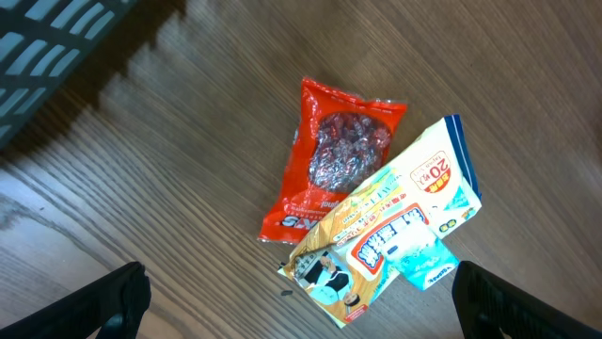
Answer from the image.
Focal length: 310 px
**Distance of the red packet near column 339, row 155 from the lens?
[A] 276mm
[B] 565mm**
A

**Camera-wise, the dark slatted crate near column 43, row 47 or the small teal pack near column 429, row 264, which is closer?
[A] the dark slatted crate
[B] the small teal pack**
A

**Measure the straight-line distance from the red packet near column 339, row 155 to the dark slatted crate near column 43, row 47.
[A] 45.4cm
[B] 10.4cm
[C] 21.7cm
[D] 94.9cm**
C

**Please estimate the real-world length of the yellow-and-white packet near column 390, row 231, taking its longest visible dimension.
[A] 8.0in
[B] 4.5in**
A

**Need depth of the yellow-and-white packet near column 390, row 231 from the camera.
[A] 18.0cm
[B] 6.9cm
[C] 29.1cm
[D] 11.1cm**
C

